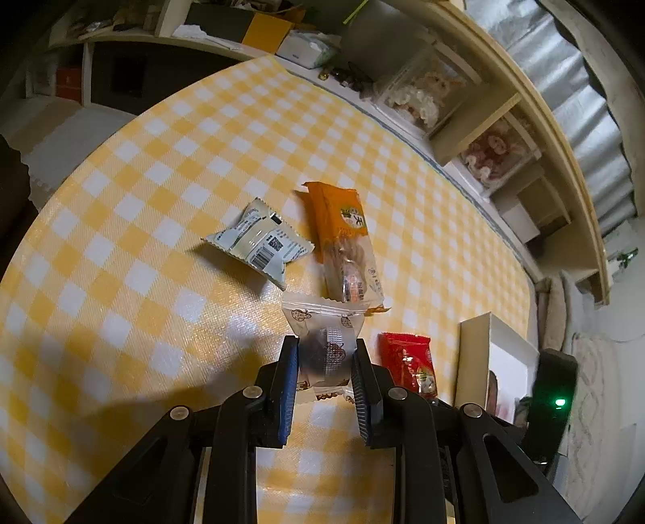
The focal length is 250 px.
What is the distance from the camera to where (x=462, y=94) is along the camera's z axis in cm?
33.1

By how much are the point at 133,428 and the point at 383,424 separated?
0.495 ft

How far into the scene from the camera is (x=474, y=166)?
1.444 ft

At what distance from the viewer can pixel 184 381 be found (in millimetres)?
135

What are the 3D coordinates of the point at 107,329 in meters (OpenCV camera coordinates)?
(-0.139, 0.034, 0.121)

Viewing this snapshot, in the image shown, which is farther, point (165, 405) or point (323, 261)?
point (323, 261)

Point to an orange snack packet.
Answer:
[346,246]

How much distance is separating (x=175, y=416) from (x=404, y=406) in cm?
6.9

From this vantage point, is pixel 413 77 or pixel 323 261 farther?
pixel 413 77

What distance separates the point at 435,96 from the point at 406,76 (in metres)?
0.06

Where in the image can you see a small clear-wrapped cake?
(324, 343)

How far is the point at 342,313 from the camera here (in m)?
0.12

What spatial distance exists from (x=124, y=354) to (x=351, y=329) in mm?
142

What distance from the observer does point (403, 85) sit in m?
0.35

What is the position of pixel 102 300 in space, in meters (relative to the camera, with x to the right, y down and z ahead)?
(-0.145, 0.016, 0.124)

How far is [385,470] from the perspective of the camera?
6.81 inches

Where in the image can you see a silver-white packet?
(262, 246)

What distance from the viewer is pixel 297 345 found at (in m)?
0.11

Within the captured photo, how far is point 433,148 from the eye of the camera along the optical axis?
0.41 metres

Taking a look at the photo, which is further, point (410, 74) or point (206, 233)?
point (410, 74)

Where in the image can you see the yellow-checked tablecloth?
(161, 169)
